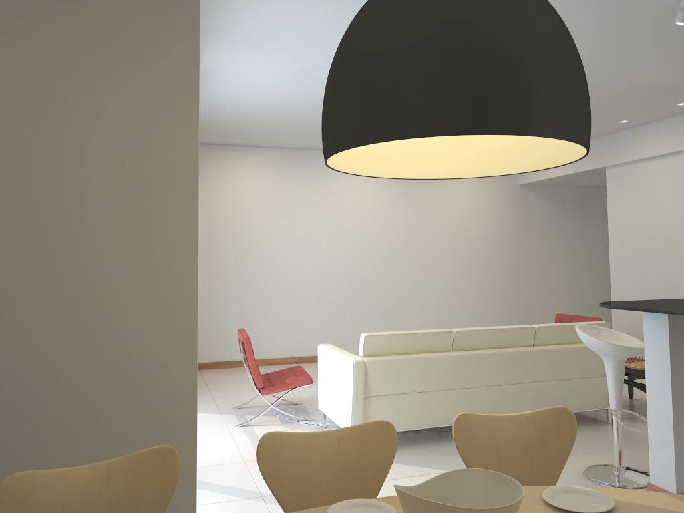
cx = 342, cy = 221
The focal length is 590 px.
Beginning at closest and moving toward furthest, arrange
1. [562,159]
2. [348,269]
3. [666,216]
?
[562,159] → [666,216] → [348,269]

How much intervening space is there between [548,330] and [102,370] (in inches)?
150

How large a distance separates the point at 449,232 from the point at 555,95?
862 centimetres

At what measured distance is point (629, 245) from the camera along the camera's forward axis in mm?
7849

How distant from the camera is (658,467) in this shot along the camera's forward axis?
11.8ft

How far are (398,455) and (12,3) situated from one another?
3834mm

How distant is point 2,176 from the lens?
2.44 m

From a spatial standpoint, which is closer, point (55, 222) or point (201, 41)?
point (55, 222)

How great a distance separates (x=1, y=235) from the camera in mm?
2422

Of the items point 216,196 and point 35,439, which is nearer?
point 35,439

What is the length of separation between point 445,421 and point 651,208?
4506 millimetres

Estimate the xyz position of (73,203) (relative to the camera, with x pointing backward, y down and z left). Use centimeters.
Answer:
(-251, -8, 114)

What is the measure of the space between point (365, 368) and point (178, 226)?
2321 millimetres

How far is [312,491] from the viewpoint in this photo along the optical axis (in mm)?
2047

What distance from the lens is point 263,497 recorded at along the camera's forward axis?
3731 millimetres

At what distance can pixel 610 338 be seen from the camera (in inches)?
166

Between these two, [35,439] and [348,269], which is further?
[348,269]

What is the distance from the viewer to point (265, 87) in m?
5.81

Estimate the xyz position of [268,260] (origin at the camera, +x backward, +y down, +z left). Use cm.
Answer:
(-864, 57, 107)

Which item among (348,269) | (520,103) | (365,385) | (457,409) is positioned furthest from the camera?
(348,269)

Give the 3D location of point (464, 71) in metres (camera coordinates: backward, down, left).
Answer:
(-1.07, -0.27, -0.22)

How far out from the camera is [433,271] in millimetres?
9462

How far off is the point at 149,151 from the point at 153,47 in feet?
1.56
